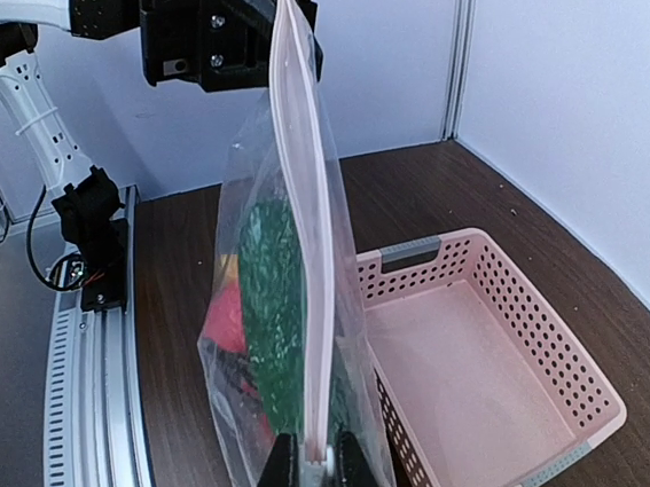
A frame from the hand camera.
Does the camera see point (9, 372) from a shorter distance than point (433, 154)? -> yep
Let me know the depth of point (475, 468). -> 32.0 cm
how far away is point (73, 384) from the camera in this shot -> 37.5 cm
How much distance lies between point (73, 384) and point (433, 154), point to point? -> 76.7 cm
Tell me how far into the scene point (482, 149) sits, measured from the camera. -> 81.6 cm
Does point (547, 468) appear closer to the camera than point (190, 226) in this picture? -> yep
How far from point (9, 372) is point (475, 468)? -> 56.7 cm
